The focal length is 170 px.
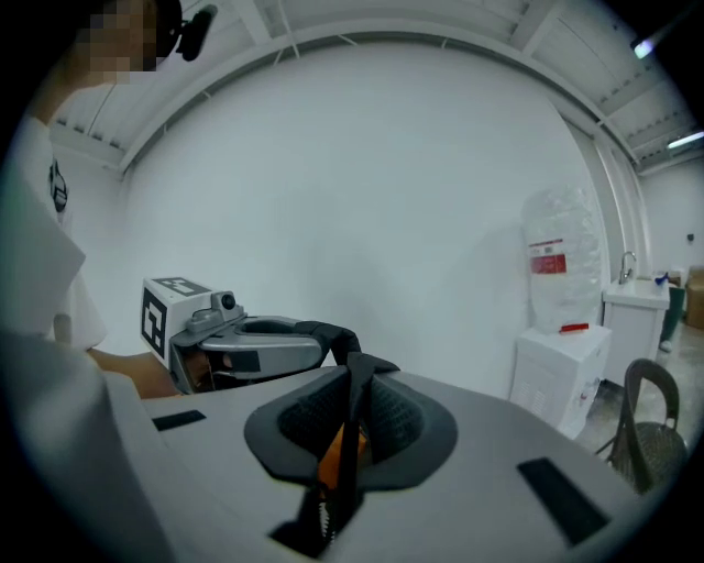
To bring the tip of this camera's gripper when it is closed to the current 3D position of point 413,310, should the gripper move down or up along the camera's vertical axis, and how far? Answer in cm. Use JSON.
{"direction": "down", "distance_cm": 4.6}

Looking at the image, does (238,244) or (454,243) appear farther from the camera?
(238,244)

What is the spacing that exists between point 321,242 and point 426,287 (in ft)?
1.34

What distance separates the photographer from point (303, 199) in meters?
0.60

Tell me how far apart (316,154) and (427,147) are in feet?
1.53

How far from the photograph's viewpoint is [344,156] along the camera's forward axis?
23.06 inches

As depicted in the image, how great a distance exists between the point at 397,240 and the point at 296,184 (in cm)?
46.3

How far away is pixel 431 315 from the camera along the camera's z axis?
56.2cm

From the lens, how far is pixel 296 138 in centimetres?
60.5

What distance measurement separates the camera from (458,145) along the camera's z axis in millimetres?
536

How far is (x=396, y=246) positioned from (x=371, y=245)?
0.294 feet

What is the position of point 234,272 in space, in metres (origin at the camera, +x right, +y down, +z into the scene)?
(-0.502, -0.045, 0.635)

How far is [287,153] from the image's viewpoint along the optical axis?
60.9cm

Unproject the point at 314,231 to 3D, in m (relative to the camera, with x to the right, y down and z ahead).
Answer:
(-0.141, -0.191, 0.601)

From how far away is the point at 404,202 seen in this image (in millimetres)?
567

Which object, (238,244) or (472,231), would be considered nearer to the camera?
(472,231)

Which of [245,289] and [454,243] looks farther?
[245,289]

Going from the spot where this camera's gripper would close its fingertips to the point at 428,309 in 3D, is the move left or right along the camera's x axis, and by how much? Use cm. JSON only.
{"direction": "right", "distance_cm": 28.1}

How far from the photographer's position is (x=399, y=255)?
1.875 feet

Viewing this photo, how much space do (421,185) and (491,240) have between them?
0.35 metres

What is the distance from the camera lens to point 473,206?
21.18 inches

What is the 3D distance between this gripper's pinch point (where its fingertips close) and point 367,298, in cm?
48.3

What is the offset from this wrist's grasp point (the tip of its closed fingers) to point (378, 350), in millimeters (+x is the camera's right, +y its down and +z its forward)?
(106, 194, 475)

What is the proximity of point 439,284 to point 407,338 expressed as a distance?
225 millimetres

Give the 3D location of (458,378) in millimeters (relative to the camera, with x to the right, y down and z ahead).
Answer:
(424, 384, 548)
